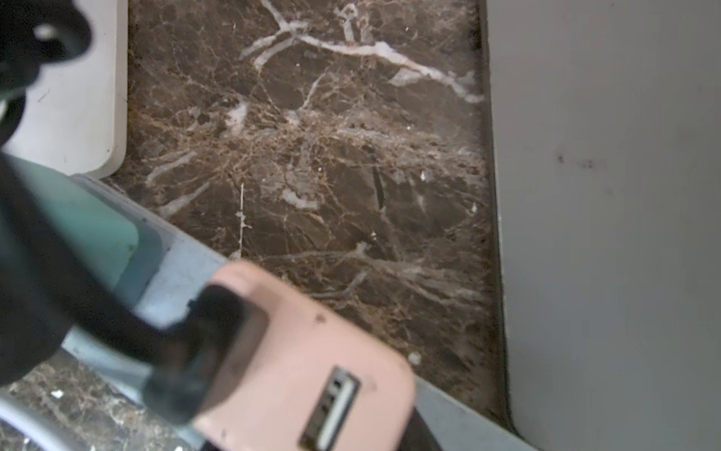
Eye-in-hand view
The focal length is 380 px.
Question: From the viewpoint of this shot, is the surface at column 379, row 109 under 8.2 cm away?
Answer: No

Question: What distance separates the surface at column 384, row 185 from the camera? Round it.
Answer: 15 cm

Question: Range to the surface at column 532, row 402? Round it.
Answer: 12 cm

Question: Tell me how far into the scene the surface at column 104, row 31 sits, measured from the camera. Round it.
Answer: 15 cm

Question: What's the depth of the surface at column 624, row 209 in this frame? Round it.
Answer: 13 cm

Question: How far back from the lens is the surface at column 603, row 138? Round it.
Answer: 14 cm

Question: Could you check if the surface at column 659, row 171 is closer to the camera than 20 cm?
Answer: Yes

